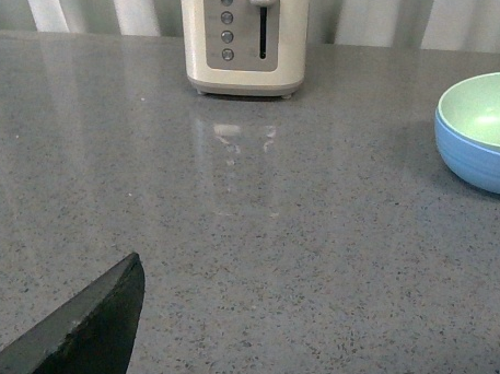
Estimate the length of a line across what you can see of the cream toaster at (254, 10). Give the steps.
Actual size ≈ 14.2 cm
Endpoints: (182, 10), (307, 10)
Size in pixels = 307 - 182 = 125 px
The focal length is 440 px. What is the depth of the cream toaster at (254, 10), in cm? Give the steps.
Depth = focal length × actual size / size in pixels = 440 × 14.2 / 125 = 50.0 cm
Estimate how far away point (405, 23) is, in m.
0.778
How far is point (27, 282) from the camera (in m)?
0.284
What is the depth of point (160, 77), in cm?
62.5
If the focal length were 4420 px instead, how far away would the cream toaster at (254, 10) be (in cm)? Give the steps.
Depth = focal length × actual size / size in pixels = 4420 × 14.2 / 125 = 502.1 cm
